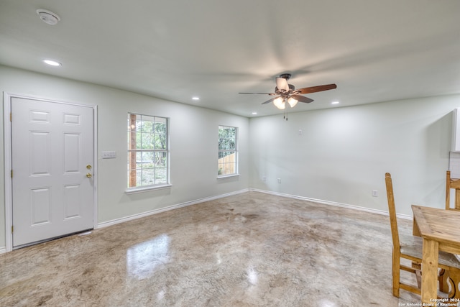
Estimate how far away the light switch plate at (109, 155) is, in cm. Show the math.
Edges: (101, 155), (116, 154)
Real size: about 25.4 cm
Size in pixels = sqrt((116 - 101)^2 + (155 - 154)^2) = 15 px
Focal length: about 200 px
Distance from the camera = focal length * real size / size in pixels = 200 * 25.4 / 15 = 338.7 cm
